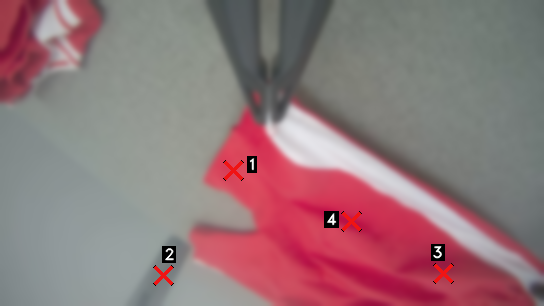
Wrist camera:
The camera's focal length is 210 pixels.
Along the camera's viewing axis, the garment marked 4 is seven inches out.
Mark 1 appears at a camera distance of seven inches.
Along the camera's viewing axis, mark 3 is seven inches out.
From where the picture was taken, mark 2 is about twenty inches away.
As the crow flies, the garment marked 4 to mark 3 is four inches.
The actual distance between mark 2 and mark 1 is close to nineteen inches.
